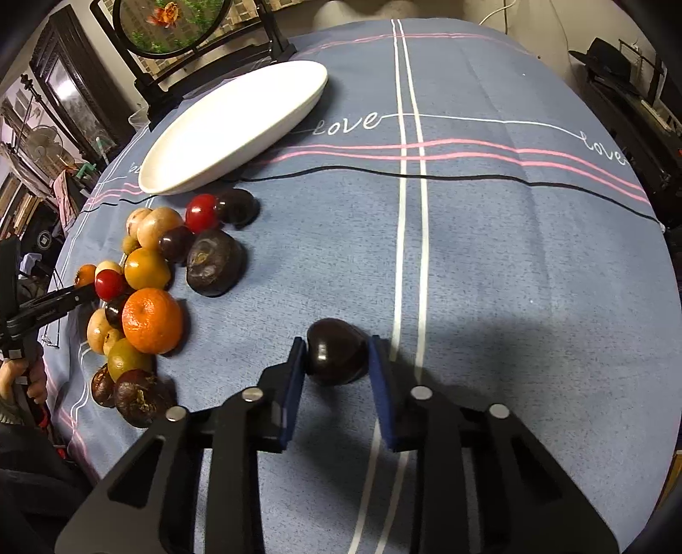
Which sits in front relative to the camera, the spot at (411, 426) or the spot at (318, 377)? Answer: The spot at (411, 426) is closer to the camera.
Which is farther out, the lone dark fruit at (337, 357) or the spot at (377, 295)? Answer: The spot at (377, 295), by depth.
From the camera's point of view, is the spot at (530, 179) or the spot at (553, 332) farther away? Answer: It's the spot at (530, 179).
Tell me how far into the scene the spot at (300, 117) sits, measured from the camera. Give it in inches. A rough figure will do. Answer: Around 8 inches.
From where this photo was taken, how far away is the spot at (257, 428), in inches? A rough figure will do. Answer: Close to 3 inches.
